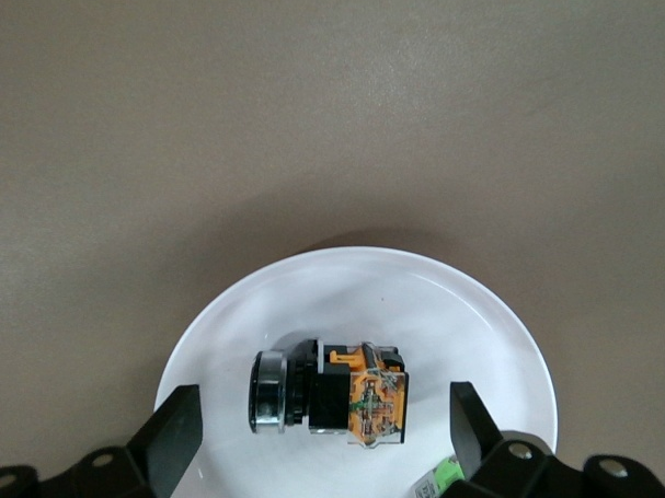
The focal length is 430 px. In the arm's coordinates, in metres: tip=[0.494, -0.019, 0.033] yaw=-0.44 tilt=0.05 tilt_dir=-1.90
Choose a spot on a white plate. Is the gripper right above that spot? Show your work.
White plate: pixel (344, 296)
Where the gripper would land: (326, 377)
Error right in the picture ~ 0.008 m
Error up in the picture ~ 0.027 m
Picture right, in the arm's axes = (cos(yaw), sin(yaw)) = (cos(-0.44), sin(-0.44)) = (0.905, -0.426)
Picture up, in the arm's axes = (-sin(yaw), cos(yaw)) = (0.426, 0.905)
Move = error right * picture right + error up * picture up = 0.008 * (0.905, -0.426) + 0.027 * (0.426, 0.905) = (0.019, 0.021) m
Goal = tip + move = (0.494, -0.019) + (0.019, 0.021) = (0.513, 0.002) m
Length of the move = sqrt(0.019**2 + 0.021**2) = 0.028 m
Lined up (within 0.02 m)? 0.028 >= 0.02, so no
